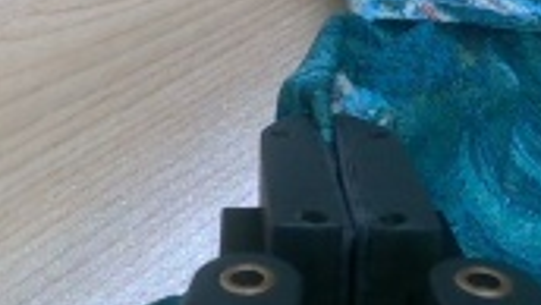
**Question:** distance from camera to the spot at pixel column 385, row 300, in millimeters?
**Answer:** 80

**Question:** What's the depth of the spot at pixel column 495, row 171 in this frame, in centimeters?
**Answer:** 12.7

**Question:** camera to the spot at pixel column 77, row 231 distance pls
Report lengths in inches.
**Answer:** 5.2

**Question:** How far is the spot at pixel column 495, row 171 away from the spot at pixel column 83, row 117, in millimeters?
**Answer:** 85

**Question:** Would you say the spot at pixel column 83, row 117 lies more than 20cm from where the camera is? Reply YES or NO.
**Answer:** NO

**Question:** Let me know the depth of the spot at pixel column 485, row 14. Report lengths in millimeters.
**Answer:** 147

